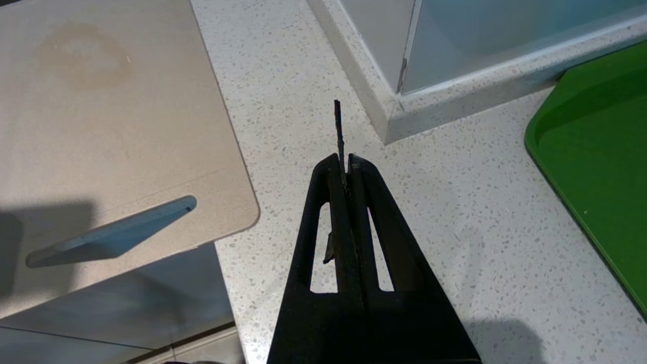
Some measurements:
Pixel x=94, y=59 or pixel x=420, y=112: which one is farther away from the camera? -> Pixel x=94, y=59.
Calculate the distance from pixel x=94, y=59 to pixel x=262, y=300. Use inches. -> 12.7 inches.
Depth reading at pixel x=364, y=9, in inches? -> 13.8 inches.
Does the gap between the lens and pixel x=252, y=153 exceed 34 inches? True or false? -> False.
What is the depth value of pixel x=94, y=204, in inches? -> 13.9 inches.
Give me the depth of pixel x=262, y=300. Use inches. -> 12.6 inches.
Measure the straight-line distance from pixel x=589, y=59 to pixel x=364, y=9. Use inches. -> 8.7 inches.
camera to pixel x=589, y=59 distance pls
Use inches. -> 15.3 inches.
